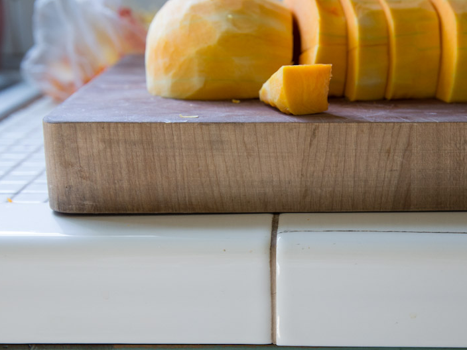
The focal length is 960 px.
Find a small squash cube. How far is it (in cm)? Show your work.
Position in the image: (298, 89)
Edge pixels: (259, 95), (329, 83)
Size in the image = √((329 - 259)² + (95 - 83)²) = 71 px
True size ≈ 3.4 cm
Distance = focal length · true size / size in the image = 960 · 3.4 / 71 = 46.0 cm
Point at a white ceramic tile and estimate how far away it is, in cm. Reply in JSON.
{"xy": [443, 280], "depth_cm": 43.2}
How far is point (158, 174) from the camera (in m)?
0.452
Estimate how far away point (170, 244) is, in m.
0.432
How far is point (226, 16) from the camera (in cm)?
49.7
